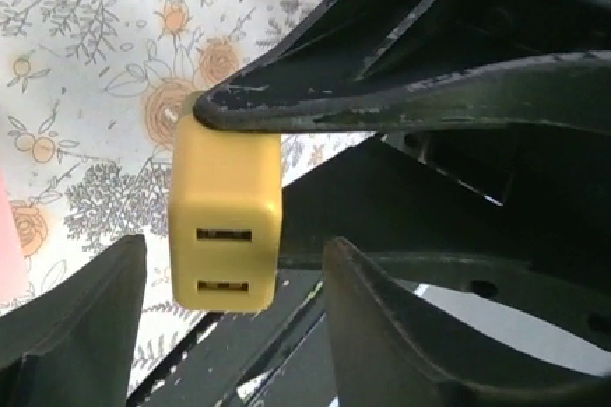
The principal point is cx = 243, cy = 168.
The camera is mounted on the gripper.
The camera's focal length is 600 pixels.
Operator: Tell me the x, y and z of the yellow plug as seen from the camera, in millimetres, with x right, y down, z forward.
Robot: (-4, 4, 133)
